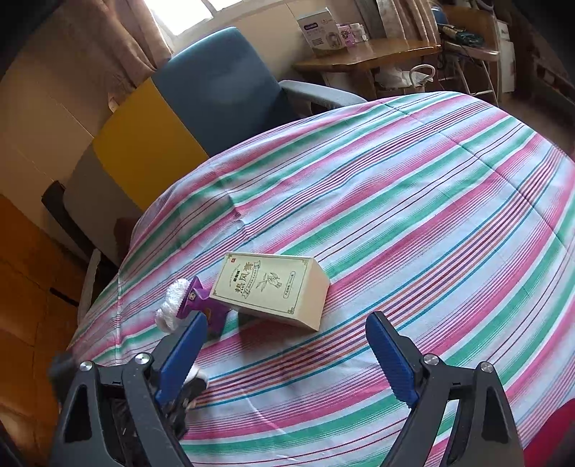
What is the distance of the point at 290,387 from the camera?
171 millimetres

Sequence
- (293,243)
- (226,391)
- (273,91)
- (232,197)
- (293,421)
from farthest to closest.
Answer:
(273,91), (232,197), (293,243), (226,391), (293,421)

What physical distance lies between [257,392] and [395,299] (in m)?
0.155

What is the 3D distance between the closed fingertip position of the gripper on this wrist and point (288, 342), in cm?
8.4

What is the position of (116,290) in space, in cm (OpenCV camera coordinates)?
(-40.2, 9.2, 40.6)

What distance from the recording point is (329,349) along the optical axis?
0.177 m

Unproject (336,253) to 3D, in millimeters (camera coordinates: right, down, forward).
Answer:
(53, 3, 224)

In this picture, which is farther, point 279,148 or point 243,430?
point 279,148

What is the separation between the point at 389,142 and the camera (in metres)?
0.269

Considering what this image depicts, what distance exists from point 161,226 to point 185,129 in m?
0.526

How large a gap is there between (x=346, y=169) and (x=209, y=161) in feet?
0.788

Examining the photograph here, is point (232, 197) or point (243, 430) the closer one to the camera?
point (243, 430)

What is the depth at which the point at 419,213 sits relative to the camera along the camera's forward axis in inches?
7.92

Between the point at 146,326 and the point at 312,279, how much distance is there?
295 mm

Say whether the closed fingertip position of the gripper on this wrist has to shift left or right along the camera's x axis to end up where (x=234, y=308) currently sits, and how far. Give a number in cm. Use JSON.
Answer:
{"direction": "left", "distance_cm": 5.1}

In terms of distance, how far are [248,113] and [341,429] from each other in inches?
34.37

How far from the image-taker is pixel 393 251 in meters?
0.195

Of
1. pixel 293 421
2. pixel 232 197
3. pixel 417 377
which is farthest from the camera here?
pixel 232 197

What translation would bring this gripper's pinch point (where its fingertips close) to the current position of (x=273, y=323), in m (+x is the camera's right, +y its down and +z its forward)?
(-0.013, 0.036, 0.084)

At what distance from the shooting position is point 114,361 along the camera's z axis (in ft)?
0.966

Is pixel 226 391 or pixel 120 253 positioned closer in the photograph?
pixel 226 391

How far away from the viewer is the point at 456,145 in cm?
21.5

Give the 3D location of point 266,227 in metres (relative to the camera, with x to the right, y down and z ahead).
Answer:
(-0.025, -0.031, 0.284)

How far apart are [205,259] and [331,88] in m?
0.549

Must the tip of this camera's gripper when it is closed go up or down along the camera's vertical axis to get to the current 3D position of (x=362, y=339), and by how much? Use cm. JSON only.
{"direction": "down", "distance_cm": 3.8}

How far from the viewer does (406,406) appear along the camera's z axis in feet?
0.394

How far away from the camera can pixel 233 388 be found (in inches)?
7.54
